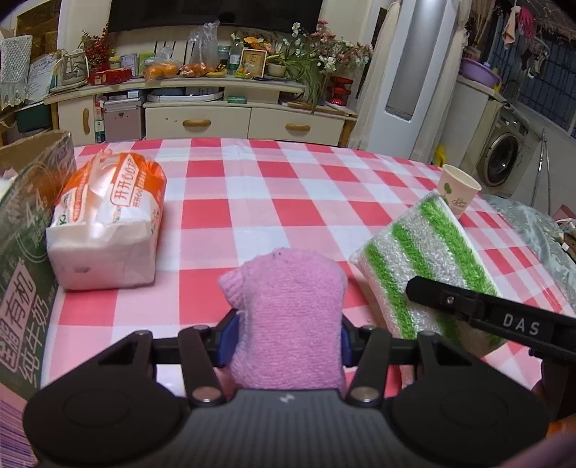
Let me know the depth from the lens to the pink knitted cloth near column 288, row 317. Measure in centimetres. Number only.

10.8

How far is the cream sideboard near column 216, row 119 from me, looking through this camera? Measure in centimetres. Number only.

116.9

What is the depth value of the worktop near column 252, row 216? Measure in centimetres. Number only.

28.8

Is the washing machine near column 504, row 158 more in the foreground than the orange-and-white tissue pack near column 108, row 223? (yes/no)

no

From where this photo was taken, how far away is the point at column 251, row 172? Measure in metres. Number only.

0.361

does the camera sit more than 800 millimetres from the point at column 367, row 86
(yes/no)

yes

